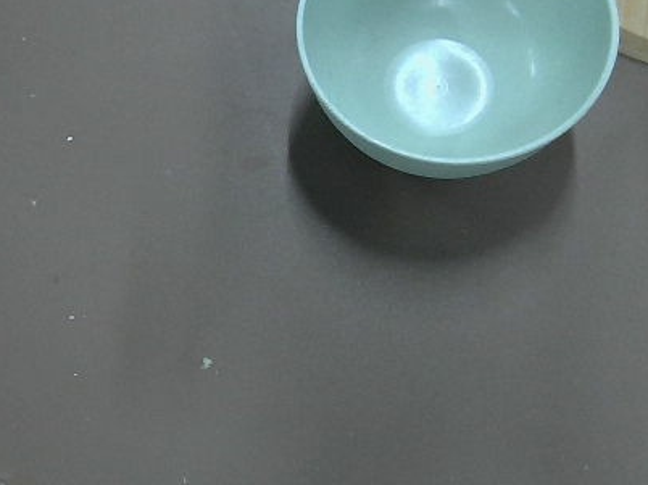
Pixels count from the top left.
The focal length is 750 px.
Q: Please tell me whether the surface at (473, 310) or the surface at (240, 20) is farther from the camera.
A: surface at (240, 20)
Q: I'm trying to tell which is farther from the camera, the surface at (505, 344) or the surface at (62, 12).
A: surface at (62, 12)
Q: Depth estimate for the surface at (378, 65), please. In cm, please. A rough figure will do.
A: 37
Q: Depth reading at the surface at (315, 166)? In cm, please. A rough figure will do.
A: 37
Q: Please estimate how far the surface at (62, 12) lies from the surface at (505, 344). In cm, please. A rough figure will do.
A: 29
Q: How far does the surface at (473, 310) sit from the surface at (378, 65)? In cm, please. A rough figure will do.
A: 13
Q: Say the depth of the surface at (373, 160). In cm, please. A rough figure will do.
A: 37
